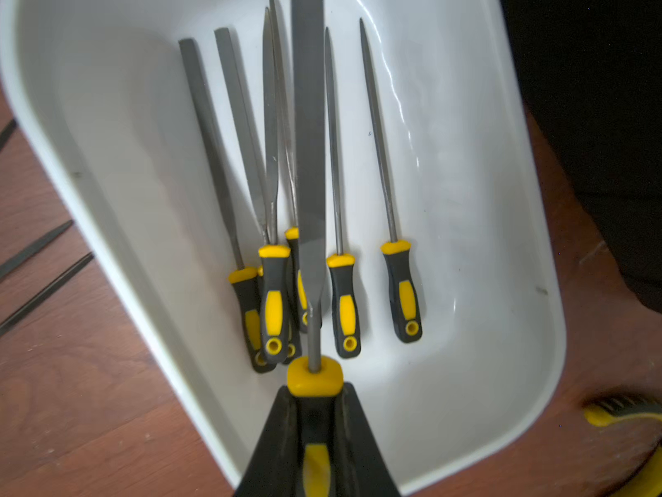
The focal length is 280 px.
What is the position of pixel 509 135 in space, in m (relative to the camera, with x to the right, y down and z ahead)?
(0.072, -0.043, 0.115)

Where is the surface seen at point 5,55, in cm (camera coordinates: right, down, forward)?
(-10.0, -5.5, 8.0)

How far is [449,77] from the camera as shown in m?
0.132

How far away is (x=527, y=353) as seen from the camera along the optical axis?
147mm

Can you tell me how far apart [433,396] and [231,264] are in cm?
14.5

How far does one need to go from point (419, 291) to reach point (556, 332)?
71mm

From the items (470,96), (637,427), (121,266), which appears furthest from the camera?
(637,427)

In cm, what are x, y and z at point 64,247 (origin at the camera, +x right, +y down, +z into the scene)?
(-15.4, 0.0, 15.4)

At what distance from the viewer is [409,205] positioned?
0.569ft

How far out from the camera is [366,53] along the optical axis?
0.150 m

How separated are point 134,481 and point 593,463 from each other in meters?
0.374

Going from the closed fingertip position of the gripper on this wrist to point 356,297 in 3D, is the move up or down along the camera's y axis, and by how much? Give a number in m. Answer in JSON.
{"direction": "up", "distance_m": 0.020}

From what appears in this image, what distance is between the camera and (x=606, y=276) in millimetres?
209

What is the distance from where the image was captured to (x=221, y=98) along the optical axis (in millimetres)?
146

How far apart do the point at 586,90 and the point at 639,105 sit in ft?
0.073

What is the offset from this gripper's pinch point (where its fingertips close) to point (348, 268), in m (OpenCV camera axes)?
(0.013, -0.039, 0.070)

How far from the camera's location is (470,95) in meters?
0.125

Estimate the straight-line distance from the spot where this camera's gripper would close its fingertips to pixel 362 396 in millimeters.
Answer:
105

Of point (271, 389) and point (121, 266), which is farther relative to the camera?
point (271, 389)

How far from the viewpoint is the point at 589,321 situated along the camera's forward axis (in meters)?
0.217

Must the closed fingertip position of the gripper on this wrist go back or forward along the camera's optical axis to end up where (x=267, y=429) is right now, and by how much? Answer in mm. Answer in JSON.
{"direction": "back", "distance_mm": 22}

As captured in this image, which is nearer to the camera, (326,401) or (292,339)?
(326,401)

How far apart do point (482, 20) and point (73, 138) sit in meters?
0.159

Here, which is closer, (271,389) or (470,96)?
(470,96)

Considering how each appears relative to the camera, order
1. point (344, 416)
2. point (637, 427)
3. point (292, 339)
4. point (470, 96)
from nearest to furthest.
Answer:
point (344, 416), point (470, 96), point (292, 339), point (637, 427)

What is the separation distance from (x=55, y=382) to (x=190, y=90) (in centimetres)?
19.0

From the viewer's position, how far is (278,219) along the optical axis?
0.539 feet
